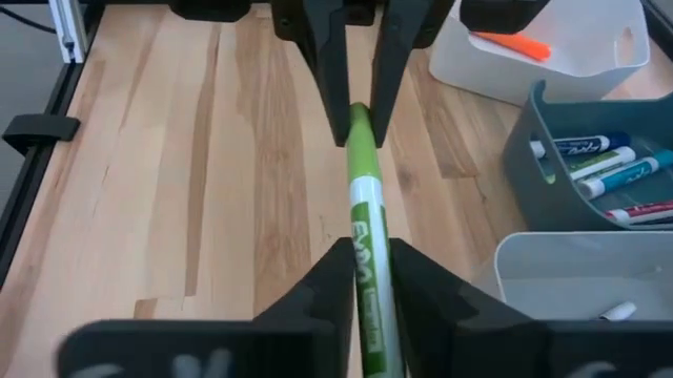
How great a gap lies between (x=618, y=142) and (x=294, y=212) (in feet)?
1.089

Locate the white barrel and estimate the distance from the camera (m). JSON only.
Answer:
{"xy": [366, 227], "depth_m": 0.101}

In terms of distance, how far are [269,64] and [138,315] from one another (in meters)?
0.281

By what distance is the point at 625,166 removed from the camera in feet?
1.062

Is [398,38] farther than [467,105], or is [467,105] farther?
[467,105]

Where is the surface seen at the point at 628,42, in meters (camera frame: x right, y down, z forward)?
(0.302, -0.154, 0.351)

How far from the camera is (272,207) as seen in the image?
11.71 inches

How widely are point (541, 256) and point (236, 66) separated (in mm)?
347

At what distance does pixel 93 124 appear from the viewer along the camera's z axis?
0.328m

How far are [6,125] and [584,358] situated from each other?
44.8 centimetres

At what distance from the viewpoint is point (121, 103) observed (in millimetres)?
343

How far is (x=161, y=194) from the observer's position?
11.64 inches

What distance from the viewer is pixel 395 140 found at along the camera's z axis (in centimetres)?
34.5

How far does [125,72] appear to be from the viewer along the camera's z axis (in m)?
0.365

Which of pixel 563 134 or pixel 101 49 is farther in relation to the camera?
pixel 101 49

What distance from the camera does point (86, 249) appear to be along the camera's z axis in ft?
0.877

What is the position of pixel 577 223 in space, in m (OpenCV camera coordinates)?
(0.178, 0.024, 0.250)
